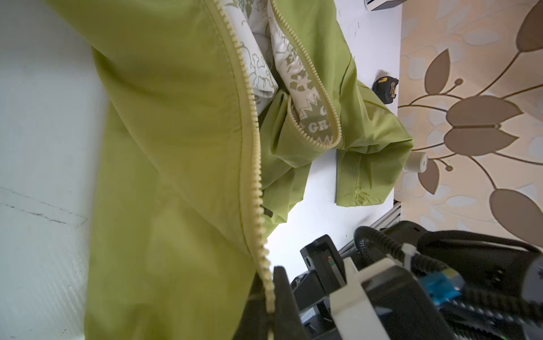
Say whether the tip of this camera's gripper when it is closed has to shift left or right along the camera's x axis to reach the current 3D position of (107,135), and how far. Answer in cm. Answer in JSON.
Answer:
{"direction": "left", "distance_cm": 17.5}

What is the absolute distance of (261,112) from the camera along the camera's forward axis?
0.235m

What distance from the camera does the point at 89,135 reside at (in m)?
0.196

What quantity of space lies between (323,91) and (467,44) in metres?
0.595

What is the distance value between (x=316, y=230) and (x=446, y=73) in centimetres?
57.3

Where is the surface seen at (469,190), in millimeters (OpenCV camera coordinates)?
(589, 56, 561)

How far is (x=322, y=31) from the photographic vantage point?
10.01 inches

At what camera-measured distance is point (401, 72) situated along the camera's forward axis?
0.628 m

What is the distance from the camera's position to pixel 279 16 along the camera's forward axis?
212 mm

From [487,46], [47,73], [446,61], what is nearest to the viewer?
[47,73]

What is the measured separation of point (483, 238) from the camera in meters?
0.166

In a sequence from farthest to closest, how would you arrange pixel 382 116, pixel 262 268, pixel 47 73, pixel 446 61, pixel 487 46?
1. pixel 446 61
2. pixel 487 46
3. pixel 382 116
4. pixel 47 73
5. pixel 262 268

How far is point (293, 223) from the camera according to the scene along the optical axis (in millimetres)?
390

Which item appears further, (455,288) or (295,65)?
(295,65)

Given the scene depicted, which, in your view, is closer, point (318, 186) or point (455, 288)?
point (455, 288)

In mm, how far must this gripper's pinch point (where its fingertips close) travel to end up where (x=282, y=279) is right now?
14

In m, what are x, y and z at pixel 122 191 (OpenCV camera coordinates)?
(-0.166, 0.023, 0.211)

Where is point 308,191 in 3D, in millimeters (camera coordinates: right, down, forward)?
(80, 43, 404)

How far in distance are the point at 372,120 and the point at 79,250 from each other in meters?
0.447

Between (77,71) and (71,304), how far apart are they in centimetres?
22.8

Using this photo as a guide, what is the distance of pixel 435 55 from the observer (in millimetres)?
555

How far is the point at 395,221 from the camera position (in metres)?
0.698

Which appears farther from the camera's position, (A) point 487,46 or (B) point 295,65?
(A) point 487,46

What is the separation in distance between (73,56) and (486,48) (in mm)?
815

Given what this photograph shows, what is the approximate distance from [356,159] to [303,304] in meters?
0.334

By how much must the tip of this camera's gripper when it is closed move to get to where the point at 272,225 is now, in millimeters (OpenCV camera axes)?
(2, 41, 243)

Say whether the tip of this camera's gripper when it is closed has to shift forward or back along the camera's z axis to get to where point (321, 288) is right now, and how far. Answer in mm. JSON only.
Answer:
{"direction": "forward", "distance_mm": 76}
